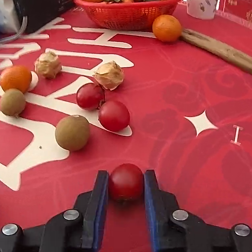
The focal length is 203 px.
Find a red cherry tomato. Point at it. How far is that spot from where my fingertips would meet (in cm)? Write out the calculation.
Where the fingertips would meet: pixel (128, 180), depth ≈ 12.9 cm
Red cherry tomato: pixel (126, 182), depth ≈ 11.3 cm
Ahead = object depth - fingertip depth = 11.3 - 12.9 = -1.6 cm
Right of the fingertips ≈ -0.1 cm
Down from the fingertips ≈ -0.3 cm
Total distance = sqrt(ahead^2 + right^2 + down^2) = sqrt((-1.6)^2 + (-0.1)^2 + (-0.3)^2) = 1.6 cm
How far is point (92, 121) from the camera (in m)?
0.166
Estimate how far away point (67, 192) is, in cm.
12.8
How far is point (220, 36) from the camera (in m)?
0.259
